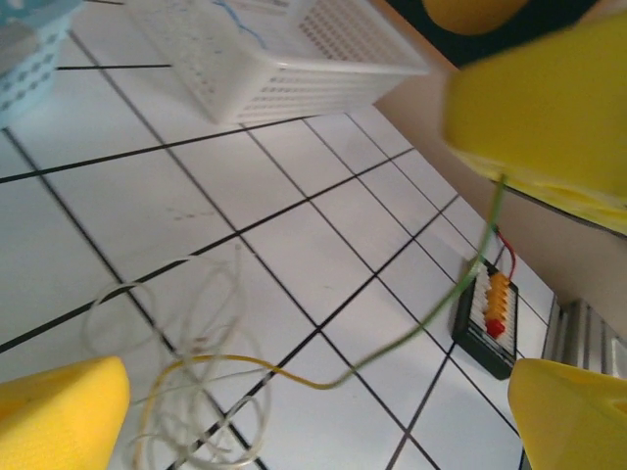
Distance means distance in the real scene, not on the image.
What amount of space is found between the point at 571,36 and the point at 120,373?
0.115 metres

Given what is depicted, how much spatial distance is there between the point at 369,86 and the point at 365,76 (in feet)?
0.166

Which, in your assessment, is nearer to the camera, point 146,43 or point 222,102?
point 222,102

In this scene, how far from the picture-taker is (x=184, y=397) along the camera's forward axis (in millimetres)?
222

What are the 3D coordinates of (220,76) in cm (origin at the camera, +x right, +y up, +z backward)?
(-7.8, 13.8, -33.3)

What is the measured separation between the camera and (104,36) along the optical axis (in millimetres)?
371

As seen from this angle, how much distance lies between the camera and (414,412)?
0.987ft

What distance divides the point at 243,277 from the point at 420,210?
0.291 meters

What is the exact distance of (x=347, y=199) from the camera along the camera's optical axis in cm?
42.7

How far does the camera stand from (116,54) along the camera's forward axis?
365 mm

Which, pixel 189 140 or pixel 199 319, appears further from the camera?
pixel 189 140

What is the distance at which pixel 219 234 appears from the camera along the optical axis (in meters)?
0.305

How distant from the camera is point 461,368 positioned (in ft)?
1.182

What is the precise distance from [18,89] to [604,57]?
0.307 meters

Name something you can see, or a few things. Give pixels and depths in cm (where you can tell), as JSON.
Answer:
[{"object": "small black block", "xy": [486, 314], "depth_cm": 40.1}, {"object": "yellow-green strand", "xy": [323, 384]}]

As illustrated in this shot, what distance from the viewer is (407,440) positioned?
282mm

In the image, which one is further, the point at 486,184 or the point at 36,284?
the point at 486,184

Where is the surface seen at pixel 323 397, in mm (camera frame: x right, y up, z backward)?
(8, -111, -268)
